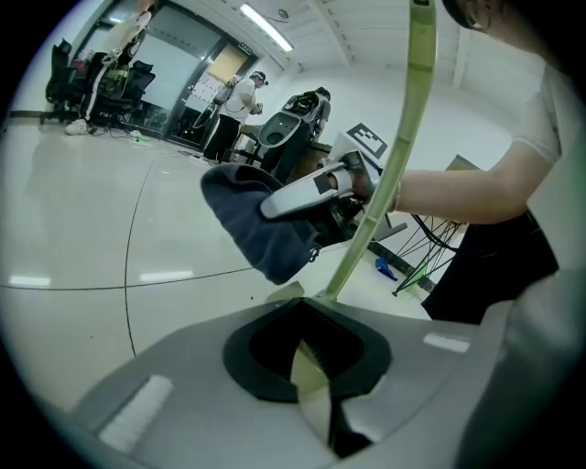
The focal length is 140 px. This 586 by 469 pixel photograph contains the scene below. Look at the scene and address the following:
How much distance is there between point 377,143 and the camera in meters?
0.15

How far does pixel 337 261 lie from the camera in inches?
24.22

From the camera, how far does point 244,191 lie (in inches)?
5.48

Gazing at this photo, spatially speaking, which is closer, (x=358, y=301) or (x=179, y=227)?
(x=179, y=227)

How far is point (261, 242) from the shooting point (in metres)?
0.14

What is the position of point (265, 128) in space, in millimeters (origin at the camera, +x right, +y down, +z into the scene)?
(-272, -950, 1077)

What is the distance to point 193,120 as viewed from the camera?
194.0 cm

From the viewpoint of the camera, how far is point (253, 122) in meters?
2.56

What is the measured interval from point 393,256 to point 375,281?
0.91 m

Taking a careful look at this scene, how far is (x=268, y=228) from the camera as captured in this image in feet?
0.47

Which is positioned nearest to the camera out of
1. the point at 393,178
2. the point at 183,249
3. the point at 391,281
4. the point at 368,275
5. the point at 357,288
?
the point at 393,178

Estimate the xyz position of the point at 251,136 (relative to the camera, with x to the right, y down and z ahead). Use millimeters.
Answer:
(-832, -1792, 2226)

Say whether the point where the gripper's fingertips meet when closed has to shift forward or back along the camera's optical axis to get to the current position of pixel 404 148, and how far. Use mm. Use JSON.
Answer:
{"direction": "back", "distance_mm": 31}

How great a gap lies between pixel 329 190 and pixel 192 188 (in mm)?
648

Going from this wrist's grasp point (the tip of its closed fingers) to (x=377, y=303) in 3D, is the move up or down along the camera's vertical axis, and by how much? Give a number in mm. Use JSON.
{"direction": "down", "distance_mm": 203}

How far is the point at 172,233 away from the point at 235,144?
276.0cm

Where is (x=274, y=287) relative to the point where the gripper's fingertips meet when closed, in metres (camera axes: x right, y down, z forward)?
(-0.054, 0.063, 0.171)

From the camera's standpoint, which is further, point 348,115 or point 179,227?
point 348,115

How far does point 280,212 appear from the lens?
5.43 inches

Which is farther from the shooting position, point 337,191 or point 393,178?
point 337,191

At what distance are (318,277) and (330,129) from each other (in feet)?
7.12

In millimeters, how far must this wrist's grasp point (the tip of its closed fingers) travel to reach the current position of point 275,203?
91

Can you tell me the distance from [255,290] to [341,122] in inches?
91.35

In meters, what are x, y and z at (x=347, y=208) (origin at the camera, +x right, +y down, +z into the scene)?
(0.067, -0.031, 0.172)

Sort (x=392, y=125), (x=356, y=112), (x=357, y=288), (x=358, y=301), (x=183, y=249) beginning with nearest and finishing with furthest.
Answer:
(x=183, y=249)
(x=358, y=301)
(x=357, y=288)
(x=392, y=125)
(x=356, y=112)

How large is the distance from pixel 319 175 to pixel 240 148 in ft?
10.15

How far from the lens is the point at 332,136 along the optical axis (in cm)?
171.9
